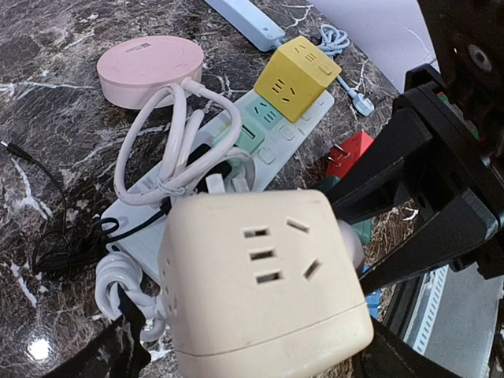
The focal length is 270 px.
Q: How close are the fingertips to the white power strip at pixel (291, 142), distance-wise (mm)?
A: 207 millimeters
